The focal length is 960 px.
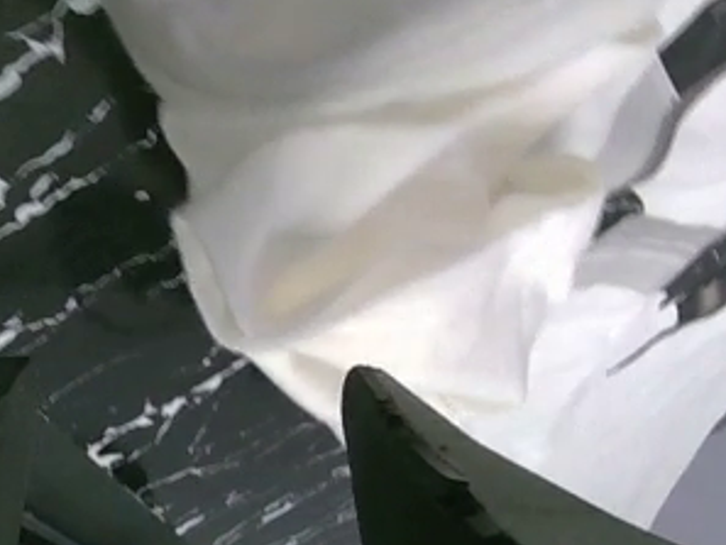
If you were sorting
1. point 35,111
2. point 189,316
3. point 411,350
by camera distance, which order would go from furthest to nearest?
point 189,316 → point 411,350 → point 35,111

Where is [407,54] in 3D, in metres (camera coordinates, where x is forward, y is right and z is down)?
(0.158, 0.007, -0.035)

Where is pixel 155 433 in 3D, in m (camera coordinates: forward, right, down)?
(0.296, -0.066, 0.051)

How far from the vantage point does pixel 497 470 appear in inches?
4.16

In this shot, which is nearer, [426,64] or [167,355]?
[426,64]

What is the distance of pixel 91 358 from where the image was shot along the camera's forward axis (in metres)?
0.239

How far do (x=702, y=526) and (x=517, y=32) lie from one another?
0.814 m

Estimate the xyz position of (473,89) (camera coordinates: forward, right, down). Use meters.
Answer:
(0.174, 0.019, -0.032)

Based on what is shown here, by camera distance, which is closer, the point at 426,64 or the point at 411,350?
the point at 426,64

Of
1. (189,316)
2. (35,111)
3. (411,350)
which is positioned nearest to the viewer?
(35,111)

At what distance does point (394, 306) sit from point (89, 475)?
0.511 feet

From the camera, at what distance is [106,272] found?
212 mm

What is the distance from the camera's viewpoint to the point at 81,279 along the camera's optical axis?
0.687 feet

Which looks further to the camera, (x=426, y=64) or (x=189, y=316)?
(x=189, y=316)

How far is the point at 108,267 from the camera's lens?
211mm

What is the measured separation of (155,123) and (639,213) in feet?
0.691

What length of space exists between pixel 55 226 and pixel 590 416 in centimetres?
41.4

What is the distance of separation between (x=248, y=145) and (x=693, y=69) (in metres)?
0.170

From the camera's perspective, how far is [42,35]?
0.149 metres

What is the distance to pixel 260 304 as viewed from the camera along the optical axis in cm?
16.5

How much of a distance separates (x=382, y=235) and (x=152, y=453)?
157 mm

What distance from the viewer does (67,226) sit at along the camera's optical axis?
7.54 inches

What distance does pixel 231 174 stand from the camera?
0.512 ft
